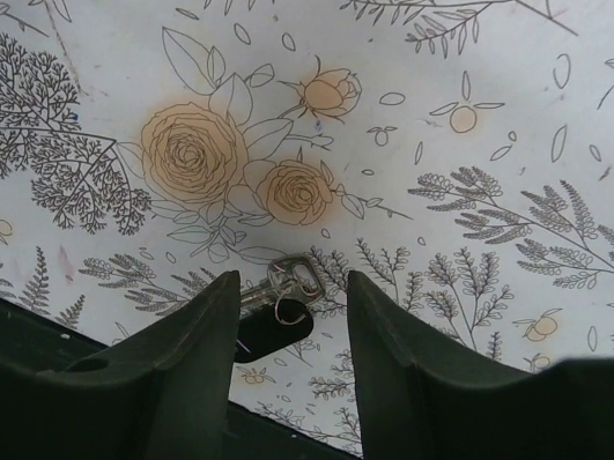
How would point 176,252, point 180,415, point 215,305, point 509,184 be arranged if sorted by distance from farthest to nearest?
point 176,252, point 509,184, point 215,305, point 180,415

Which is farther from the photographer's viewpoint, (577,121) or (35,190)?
(35,190)

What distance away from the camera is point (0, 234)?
0.19 metres

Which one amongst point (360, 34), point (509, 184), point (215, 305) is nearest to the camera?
point (215, 305)

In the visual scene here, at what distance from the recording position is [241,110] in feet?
0.52

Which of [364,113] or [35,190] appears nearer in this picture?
[364,113]

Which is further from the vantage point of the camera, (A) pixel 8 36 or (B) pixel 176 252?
(B) pixel 176 252

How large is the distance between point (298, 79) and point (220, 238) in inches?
2.77

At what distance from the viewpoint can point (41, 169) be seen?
0.570 ft

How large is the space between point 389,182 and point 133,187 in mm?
98

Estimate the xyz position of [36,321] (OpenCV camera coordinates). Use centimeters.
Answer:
(-12.8, 4.4, 21.1)

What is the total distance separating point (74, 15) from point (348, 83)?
95mm

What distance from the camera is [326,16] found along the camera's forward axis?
5.68 inches

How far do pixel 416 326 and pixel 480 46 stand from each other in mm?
99

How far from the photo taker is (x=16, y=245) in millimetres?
190

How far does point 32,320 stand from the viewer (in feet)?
0.69

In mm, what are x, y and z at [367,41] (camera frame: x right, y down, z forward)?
(20, -62, 147)

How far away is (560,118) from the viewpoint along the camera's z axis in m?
0.15

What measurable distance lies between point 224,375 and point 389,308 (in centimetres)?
4.4

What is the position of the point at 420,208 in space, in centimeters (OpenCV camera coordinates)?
(4.3, -0.8, 17.3)

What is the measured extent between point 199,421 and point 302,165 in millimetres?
103

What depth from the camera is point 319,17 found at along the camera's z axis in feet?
0.47

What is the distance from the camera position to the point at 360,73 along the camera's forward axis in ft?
0.50
